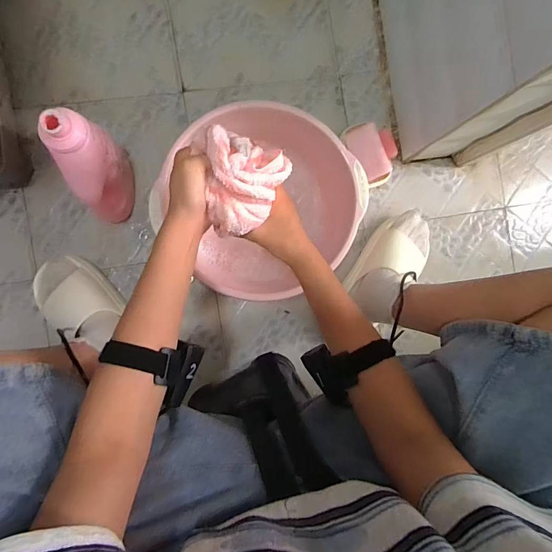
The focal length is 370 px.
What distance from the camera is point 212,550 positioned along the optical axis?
0.26 m

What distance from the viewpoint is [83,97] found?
0.67m

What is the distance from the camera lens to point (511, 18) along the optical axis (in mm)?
442

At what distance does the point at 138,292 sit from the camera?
37.5cm

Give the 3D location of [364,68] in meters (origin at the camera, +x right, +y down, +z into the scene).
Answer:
(0.177, -0.415, 0.745)

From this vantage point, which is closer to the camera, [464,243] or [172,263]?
[172,263]

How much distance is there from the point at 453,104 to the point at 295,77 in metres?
0.30

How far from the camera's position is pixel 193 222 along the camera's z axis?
0.40 metres

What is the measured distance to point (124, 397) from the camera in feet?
1.09

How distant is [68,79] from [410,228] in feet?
2.22

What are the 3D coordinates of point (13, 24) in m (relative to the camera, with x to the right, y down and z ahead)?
(-0.454, -0.436, 0.647)

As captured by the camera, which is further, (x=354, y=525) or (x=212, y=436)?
(x=212, y=436)

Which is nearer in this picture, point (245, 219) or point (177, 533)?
point (177, 533)

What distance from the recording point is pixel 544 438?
0.30 m

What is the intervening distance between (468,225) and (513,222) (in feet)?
0.38

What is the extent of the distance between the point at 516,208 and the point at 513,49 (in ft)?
1.47

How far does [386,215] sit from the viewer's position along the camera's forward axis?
2.439 feet

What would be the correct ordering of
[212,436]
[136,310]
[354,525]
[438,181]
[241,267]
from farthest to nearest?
1. [438,181]
2. [241,267]
3. [212,436]
4. [136,310]
5. [354,525]

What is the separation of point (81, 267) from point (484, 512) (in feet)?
2.07

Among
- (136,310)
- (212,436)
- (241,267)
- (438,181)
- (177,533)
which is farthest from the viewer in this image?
(438,181)

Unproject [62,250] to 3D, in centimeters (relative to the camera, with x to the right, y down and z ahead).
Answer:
(-37.6, -4.4, 66.0)

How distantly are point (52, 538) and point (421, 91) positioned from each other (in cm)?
72.9

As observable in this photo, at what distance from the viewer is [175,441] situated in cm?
40.0
